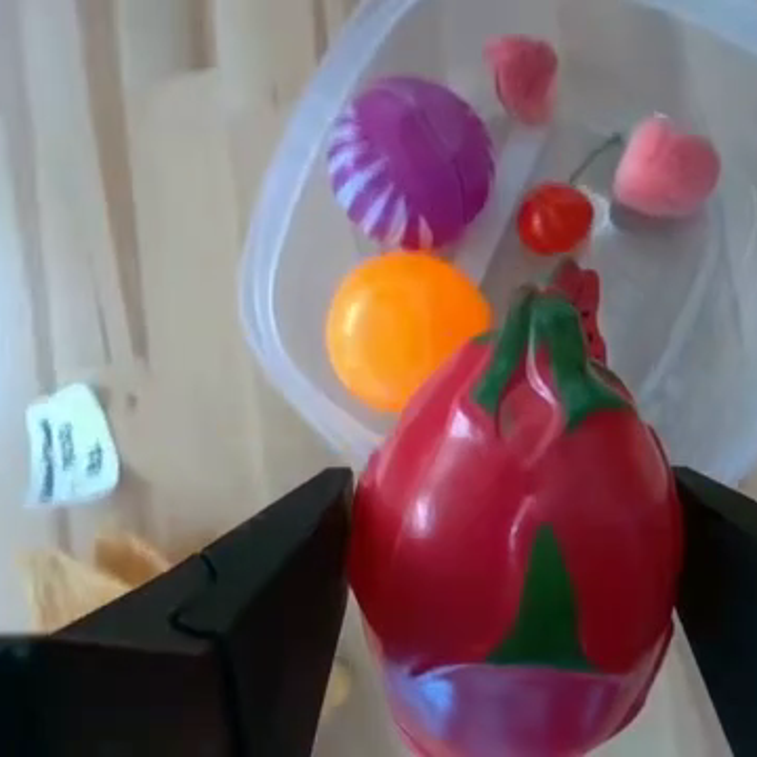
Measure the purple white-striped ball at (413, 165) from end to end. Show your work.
Actual size ≈ 5.1 cm
Edge pixels: (345, 110), (476, 216)
Size in the image = sqrt((476 - 345)^2 + (216 - 110)^2) = 169 px
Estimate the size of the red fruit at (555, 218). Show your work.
Actual size ≈ 2.3 cm
Edge pixels: (518, 218), (591, 218)
Size in the image = 591 - 518 = 73 px
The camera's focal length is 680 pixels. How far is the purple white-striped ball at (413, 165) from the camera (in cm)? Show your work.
Depth = focal length * actual size / size in the image = 680 * 5.1 / 169 = 20.5 cm
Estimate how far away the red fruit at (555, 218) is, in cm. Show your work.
Depth = focal length * actual size / size in the image = 680 * 2.3 / 73 = 21.4 cm
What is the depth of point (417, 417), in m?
0.088
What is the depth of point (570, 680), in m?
0.078
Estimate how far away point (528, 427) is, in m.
0.077
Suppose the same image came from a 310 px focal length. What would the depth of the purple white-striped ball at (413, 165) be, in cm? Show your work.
Depth = focal length * actual size / size in the image = 310 * 5.1 / 169 = 9.4 cm
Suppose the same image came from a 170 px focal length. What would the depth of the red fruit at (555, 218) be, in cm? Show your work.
Depth = focal length * actual size / size in the image = 170 * 2.3 / 73 = 5.4 cm
